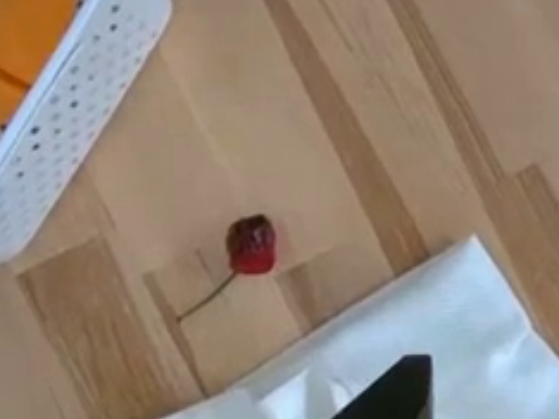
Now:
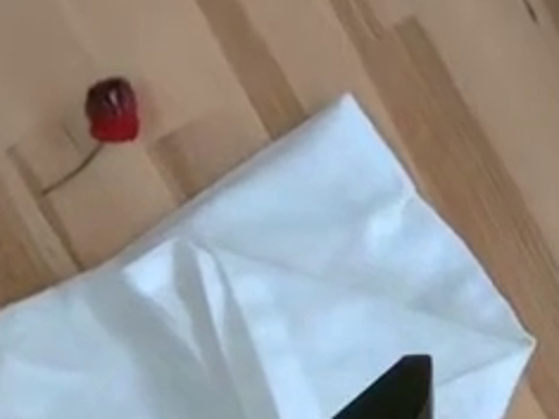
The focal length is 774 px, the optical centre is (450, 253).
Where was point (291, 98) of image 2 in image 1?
[416, 237]
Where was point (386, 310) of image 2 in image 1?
out of view
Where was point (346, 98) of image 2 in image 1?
[470, 238]
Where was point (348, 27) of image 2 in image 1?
[473, 171]
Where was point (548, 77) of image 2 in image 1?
out of view
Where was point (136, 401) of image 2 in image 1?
out of view
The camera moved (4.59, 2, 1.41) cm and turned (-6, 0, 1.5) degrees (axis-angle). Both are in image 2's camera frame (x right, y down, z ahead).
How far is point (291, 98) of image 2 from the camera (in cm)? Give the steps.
Same point in image 1: (416, 237)
Lens distortion: small
Without the rotation = (416, 237) rotated by (6, 0, -1.5) degrees = (414, 156)
Parallax in x = 414 - 291 = 123 px
Pixels from centre = 414 - 450 = -36 px
Depth = (focal length · move right - pixels from centre · move ahead) / parallax = (774 · 4.59 - (-36) · 1.41) / 123 = (3552.66 - (-50.76)) / 123 = 3603.42 / 123 = 29.3 cm
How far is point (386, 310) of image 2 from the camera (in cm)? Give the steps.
Same point in image 1: out of view, so can't triangulate
Depth by eye ≈ 29.1 cm
